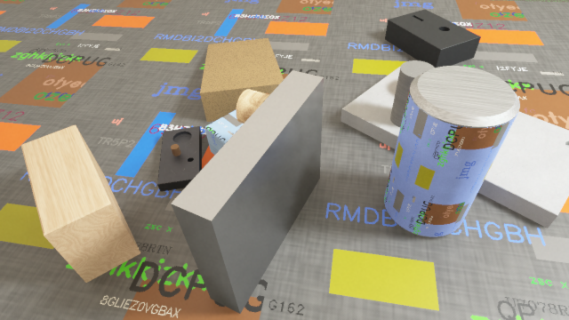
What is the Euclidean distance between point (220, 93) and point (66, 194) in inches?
7.4

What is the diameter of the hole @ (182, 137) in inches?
0.8

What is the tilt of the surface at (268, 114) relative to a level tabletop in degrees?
0

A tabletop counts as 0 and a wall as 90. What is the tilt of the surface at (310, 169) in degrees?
90

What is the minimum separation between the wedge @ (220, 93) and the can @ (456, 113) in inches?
6.1

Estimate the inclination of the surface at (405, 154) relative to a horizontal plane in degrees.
90

